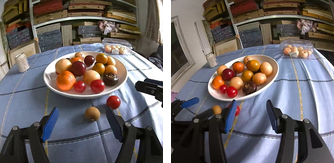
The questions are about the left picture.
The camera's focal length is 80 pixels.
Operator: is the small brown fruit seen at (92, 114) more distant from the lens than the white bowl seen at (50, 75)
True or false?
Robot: false
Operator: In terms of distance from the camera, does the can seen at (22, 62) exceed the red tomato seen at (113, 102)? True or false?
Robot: true
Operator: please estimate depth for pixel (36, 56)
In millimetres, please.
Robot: about 472 mm
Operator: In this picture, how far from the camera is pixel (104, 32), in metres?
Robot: about 1.049 m
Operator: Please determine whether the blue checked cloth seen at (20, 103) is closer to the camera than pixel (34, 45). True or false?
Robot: true
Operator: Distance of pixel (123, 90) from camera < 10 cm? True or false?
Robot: false
